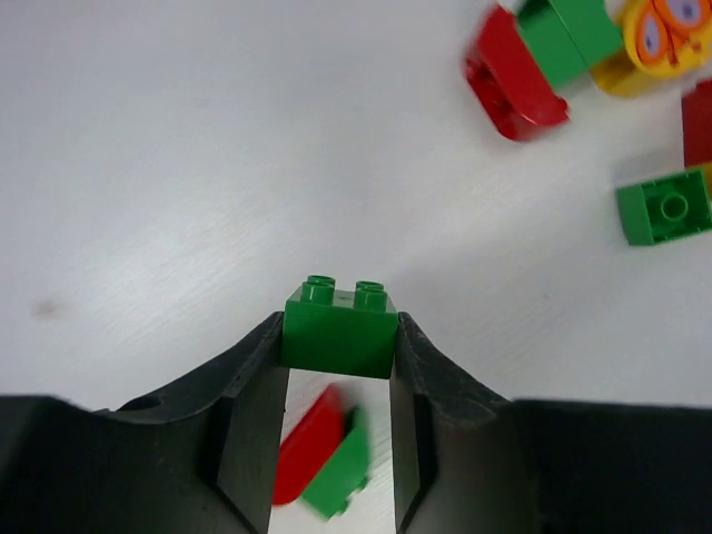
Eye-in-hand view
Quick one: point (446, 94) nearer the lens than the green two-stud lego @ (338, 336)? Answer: Nope.
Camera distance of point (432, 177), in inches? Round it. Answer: Around 9 inches.
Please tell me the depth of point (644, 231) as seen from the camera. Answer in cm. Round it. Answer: Around 21 centimetres.
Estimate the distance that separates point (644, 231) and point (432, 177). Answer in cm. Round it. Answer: Around 11 centimetres.
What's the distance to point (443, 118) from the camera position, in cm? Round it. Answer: Around 23 centimetres.
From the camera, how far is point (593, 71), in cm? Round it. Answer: Around 22 centimetres.
